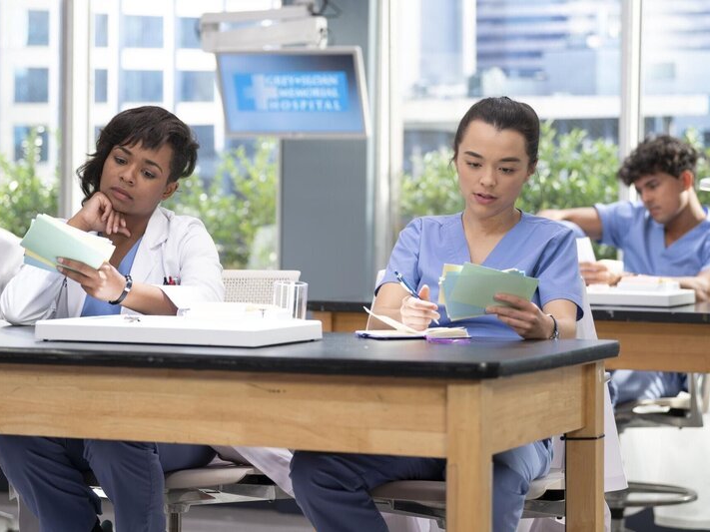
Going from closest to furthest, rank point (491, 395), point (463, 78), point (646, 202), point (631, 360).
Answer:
1. point (491, 395)
2. point (631, 360)
3. point (646, 202)
4. point (463, 78)

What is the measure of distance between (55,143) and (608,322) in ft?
13.8

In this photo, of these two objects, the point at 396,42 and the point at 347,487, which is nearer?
the point at 347,487

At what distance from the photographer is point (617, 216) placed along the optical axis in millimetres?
7926

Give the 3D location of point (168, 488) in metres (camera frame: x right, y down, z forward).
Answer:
(-0.40, 0.48, 4.54)

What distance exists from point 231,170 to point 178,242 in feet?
15.0

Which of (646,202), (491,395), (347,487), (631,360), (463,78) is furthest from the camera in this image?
(463,78)

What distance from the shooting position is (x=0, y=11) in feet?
32.4

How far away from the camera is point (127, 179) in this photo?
16.4ft

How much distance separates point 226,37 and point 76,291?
4.07 m

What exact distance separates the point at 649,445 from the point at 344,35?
7.27 feet

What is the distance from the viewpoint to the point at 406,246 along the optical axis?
490 cm

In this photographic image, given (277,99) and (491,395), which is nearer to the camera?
(491,395)

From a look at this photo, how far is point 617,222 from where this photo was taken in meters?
7.93

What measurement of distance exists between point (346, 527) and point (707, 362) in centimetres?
225

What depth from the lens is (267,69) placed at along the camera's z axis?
884cm

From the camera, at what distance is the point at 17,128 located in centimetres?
989

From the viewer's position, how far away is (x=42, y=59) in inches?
387

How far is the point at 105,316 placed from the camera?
4.25m

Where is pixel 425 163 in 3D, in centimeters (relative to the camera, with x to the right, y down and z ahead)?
(31, -44, 917)

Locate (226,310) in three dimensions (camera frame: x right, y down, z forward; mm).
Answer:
(-248, 87, 4087)

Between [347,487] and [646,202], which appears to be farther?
[646,202]

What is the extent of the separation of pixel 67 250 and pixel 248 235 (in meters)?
5.39
